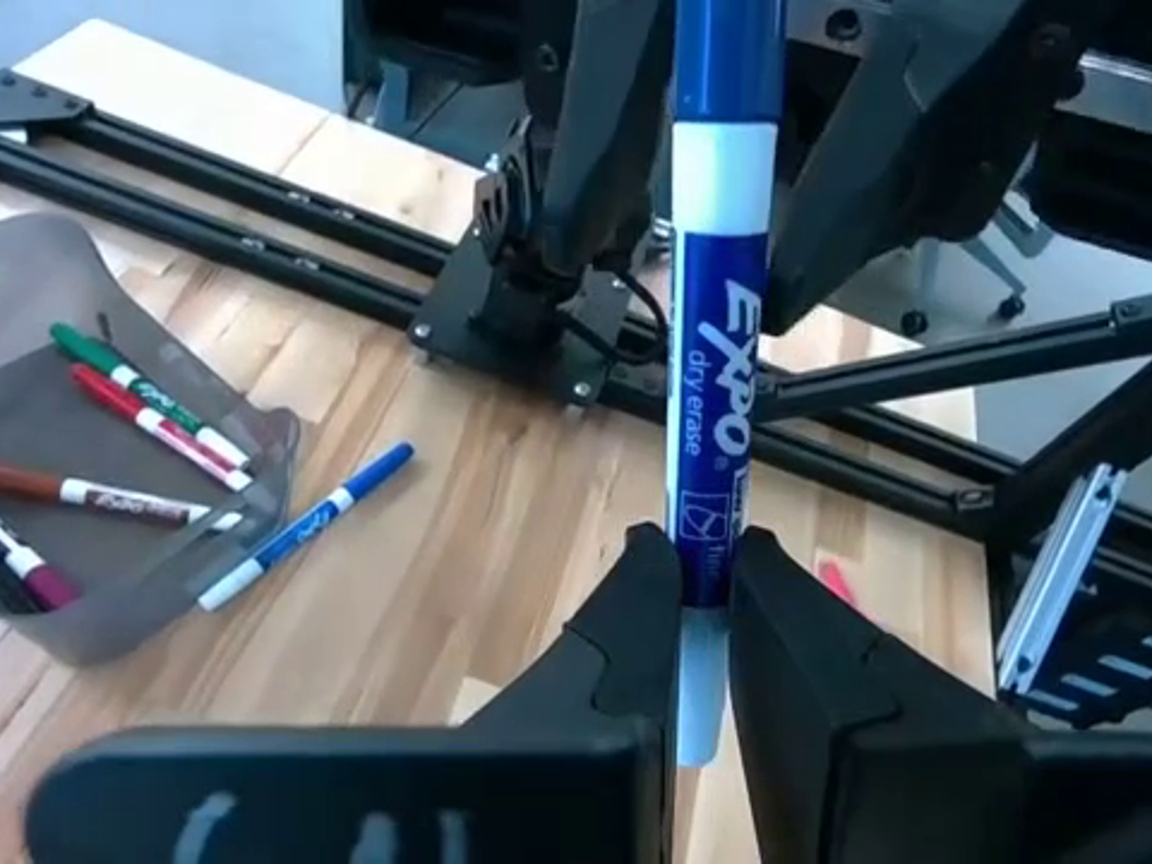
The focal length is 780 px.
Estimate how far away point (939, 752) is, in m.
0.05
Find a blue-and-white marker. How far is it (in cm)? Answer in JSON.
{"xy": [728, 39], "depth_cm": 7.7}
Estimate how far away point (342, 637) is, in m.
0.39
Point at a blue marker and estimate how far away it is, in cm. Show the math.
Pixel: (308, 526)
Edge pixels: (203, 606), (411, 447)
Apparent size = √((411 - 203)² + (606 - 447)²) = 262 px
Physical size ≈ 13.2 cm
Distance = focal length · physical size / apparent size = 780 · 13.2 / 262 = 39.3 cm
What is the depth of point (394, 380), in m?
0.49
